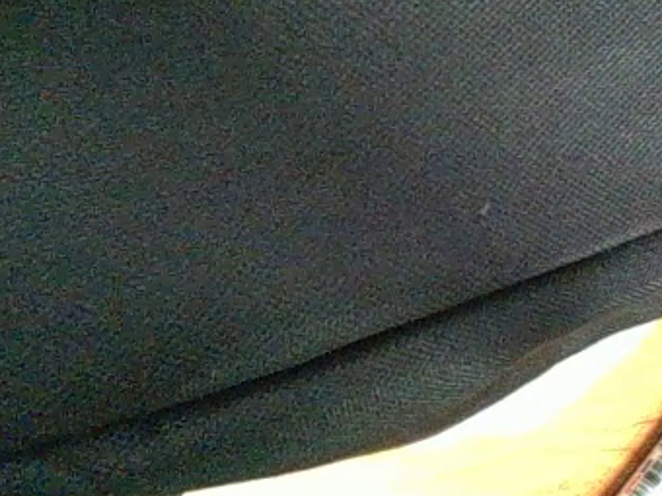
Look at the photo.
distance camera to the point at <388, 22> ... 7 cm
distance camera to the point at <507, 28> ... 8 cm
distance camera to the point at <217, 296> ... 8 cm
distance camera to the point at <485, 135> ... 8 cm
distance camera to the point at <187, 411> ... 8 cm
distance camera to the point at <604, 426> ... 22 cm
